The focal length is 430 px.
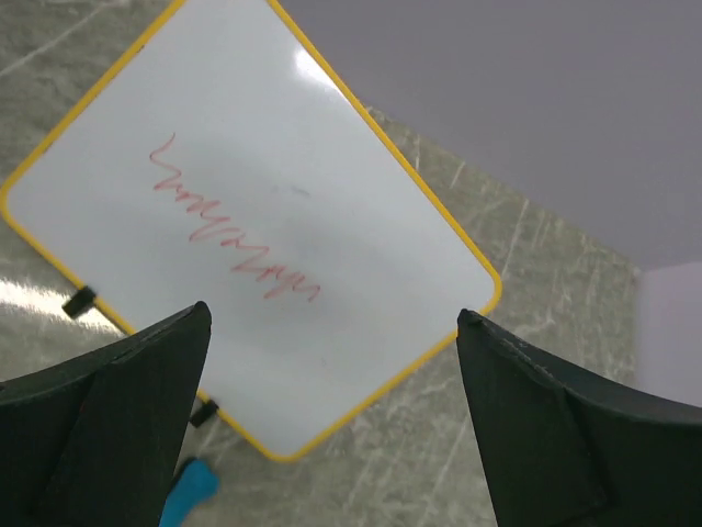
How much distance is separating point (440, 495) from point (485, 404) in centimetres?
49.6

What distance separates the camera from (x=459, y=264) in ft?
1.210

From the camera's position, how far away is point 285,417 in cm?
40.5

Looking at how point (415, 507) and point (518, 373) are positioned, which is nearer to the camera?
point (518, 373)

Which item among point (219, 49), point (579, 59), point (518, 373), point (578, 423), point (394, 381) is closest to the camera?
point (578, 423)

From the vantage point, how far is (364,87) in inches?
22.77

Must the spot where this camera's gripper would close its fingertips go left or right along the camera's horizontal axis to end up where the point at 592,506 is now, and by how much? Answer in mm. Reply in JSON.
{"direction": "right", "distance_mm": 44}

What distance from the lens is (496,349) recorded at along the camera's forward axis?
108 mm

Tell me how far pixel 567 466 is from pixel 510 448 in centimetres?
2.7

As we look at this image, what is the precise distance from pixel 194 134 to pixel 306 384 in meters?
0.236

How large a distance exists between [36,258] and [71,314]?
0.192ft

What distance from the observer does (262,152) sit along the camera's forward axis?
0.341 metres

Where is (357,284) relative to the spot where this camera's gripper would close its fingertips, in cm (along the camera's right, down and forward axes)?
(1.3, -0.2, 22.3)

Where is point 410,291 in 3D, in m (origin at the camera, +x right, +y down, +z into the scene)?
(0.054, 0.022, 0.375)

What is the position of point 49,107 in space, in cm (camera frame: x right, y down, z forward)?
(-28.5, -15.2, 40.4)

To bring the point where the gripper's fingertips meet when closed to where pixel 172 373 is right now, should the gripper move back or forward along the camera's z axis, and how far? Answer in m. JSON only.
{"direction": "back", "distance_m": 0.031}

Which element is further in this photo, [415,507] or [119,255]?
[415,507]

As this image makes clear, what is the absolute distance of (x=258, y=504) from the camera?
0.428 metres

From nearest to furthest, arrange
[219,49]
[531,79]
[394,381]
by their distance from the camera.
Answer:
[219,49] < [394,381] < [531,79]

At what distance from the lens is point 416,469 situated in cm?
52.6

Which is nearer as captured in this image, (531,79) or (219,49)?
(219,49)

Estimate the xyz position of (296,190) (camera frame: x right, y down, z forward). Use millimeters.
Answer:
(-43, -62, 349)

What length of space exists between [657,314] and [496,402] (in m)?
0.944

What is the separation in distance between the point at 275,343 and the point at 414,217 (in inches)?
6.47

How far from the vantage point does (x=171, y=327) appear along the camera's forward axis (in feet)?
0.386

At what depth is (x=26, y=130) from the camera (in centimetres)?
39.2

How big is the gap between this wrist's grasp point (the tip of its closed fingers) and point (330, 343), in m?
0.243
